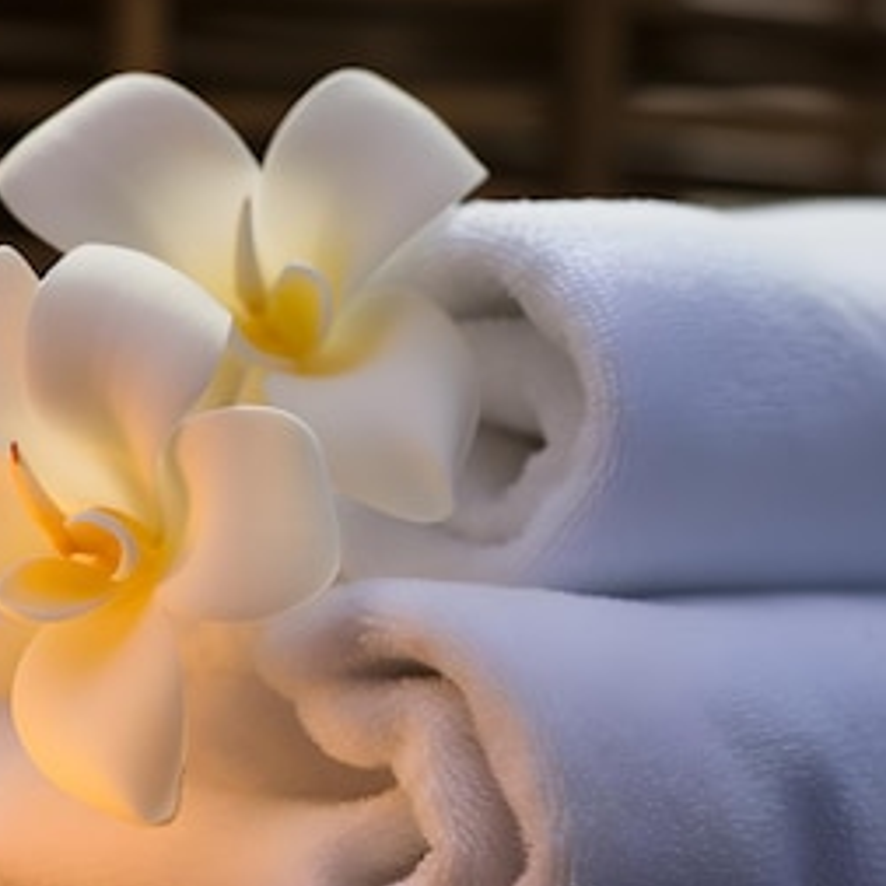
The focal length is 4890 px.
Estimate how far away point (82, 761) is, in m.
0.76
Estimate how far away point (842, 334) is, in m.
0.83
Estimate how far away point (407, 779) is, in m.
0.77
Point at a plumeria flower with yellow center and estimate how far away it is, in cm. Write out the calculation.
Position in the image: (61, 513)
Edge pixels: (33, 758), (96, 246)
Apparent size = √((96 − 33)² + (758 − 246)²) = 516 px
Actual size ≈ 8.2 cm
Distance = focal length × actual size / apparent size = 4890 × 8.2 / 516 = 77.7 cm
